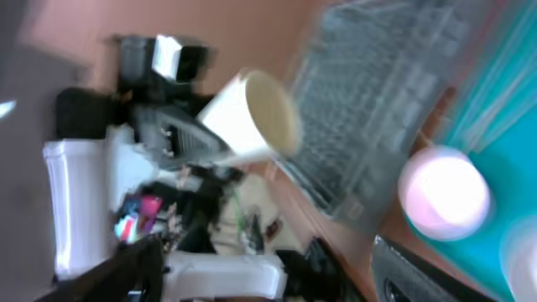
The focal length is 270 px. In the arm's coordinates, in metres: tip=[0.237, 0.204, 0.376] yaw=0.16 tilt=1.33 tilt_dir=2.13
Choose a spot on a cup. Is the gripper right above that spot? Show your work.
Cup: pixel (251, 117)
Going straight down, the gripper lands: right of the image
Gap right in the image: about -0.053 m
Gap up in the image: about 0.122 m
Image right, in the arm's axes = (cos(yaw), sin(yaw)) = (cos(0.16), sin(0.16)) = (0.987, 0.159)
Image up, in the arm's axes = (-sin(yaw), cos(yaw)) = (-0.159, 0.987)
Move = gap right * image right + gap up * image up = -0.053 * (0.987, 0.159) + 0.122 * (-0.159, 0.987) = (-0.072, 0.112) m
New position = tip + move = (0.237, 0.204) + (-0.072, 0.112) = (0.165, 0.316) m
Distance to move = sqrt((-0.072)^2 + 0.112^2) = 0.133 m
Lined up (within 0.02 m)? 0.133 >= 0.02, so no
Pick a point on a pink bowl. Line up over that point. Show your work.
Pink bowl: pixel (444, 189)
Going straight down, the gripper lands: right of the image
Gap right in the image: about -0.082 m
Gap up in the image: about 0.185 m
Image right, in the arm's axes = (cos(yaw), sin(yaw)) = (cos(0.16), sin(0.16)) = (0.987, 0.159)
Image up, in the arm's axes = (-sin(yaw), cos(yaw)) = (-0.159, 0.987)
Move = gap right * image right + gap up * image up = -0.082 * (0.987, 0.159) + 0.185 * (-0.159, 0.987) = (-0.110, 0.170) m
New position = tip + move = (0.237, 0.204) + (-0.110, 0.170) = (0.127, 0.374) m
Distance to move = sqrt((-0.110)^2 + 0.170^2) = 0.202 m
Lined up to begin with (within 0.02 m)? 0.202 >= 0.02, so no
